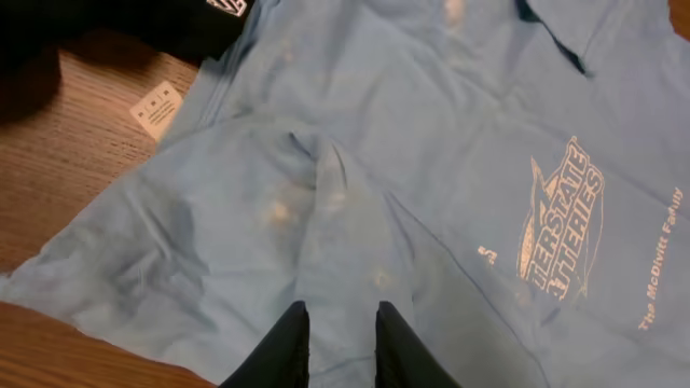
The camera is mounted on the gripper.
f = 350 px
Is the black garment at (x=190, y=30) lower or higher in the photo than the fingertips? In the photo, the black garment at (x=190, y=30) appears higher than the fingertips.
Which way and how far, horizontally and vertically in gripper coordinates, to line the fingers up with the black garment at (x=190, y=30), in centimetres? Move the gripper 8 cm left and 7 cm up.
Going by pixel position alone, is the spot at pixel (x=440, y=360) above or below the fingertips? The spot at pixel (x=440, y=360) appears below the fingertips in the picture.
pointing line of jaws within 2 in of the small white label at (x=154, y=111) nope
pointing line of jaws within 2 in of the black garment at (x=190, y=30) nope
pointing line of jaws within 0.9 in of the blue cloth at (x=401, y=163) nope
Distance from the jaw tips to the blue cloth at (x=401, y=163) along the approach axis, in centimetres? 12 cm.
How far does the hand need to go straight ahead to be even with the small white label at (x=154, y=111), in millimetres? Close to 115 mm.
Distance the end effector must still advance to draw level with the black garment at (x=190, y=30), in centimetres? Estimated 12 cm.
